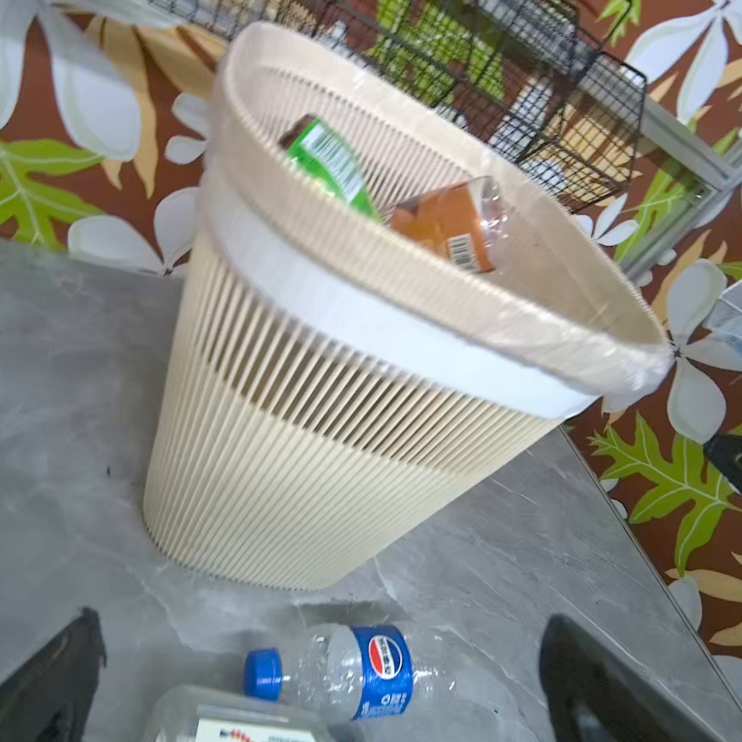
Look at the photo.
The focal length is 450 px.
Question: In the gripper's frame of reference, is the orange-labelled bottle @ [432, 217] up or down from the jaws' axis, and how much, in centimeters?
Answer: 5 up

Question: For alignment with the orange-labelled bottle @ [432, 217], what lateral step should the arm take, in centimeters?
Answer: 8 right

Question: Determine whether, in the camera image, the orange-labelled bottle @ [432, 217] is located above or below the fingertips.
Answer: above

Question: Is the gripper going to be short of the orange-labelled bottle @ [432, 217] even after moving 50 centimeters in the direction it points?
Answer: no

